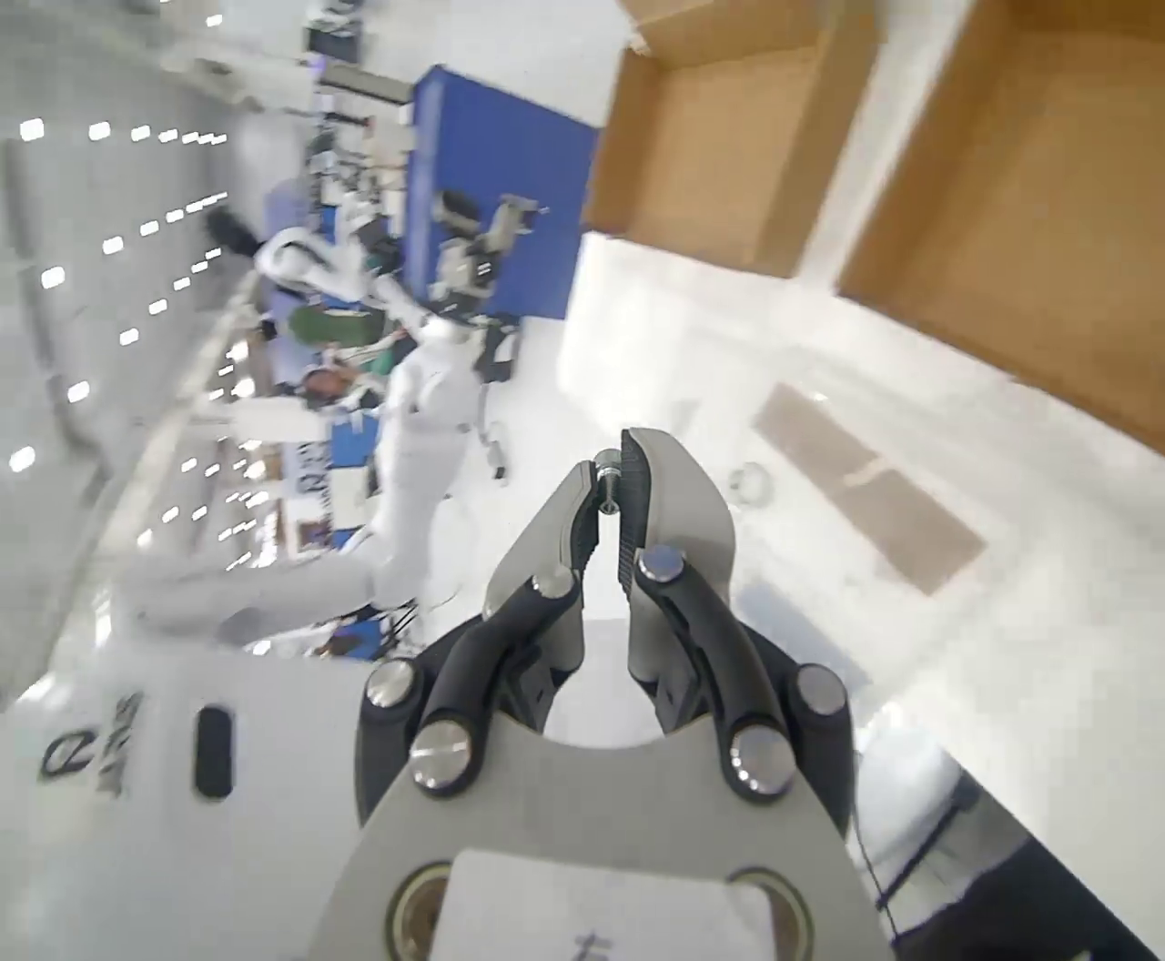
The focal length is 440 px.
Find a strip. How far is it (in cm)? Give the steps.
Pixel: (865, 511)
Edges: (762, 409), (958, 572)
Size in the image = sqrt((958 - 762)^2 + (572 - 409)^2) = 255 px
Real size ≈ 20.9 cm
Depth = focal length * real size / size in the image = 440 * 20.9 / 255 = 36.1 cm
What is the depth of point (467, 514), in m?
3.197
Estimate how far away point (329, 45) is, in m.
3.548
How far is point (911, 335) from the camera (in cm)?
33.6
